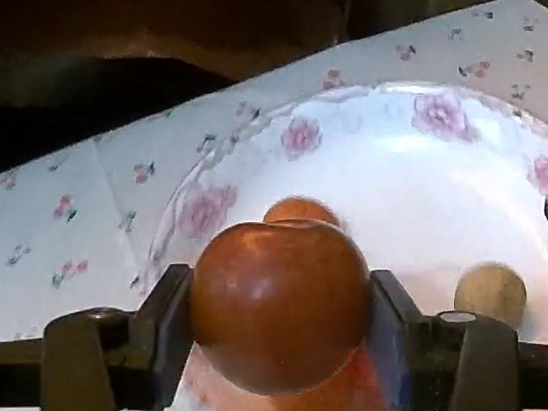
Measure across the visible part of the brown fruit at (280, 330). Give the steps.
True size ≈ 3.6 cm
Edge pixels: (280, 223), (280, 394)
Size in the image = 394 - 223 = 171 px
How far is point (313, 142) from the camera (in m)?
0.306
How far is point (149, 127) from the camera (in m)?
0.364
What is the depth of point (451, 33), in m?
0.382
